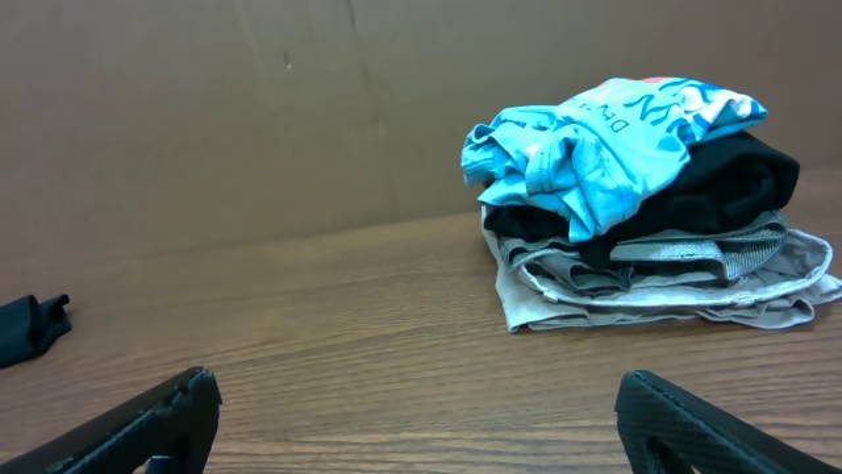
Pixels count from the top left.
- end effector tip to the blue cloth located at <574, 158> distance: 27.8 centimetres
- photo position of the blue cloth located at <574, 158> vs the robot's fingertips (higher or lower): higher
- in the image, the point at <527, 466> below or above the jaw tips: below
